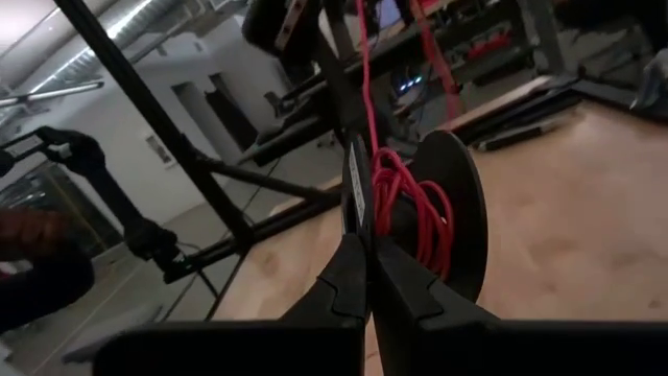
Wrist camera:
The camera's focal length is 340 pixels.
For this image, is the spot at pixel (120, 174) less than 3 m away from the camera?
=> No.
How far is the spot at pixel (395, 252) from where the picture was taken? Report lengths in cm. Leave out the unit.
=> 8.6
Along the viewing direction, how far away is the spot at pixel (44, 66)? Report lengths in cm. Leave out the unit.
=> 410.9
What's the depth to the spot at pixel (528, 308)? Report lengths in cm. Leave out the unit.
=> 30.6
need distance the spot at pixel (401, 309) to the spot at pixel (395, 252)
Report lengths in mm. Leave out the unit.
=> 20
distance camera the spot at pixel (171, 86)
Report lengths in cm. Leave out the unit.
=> 514.8
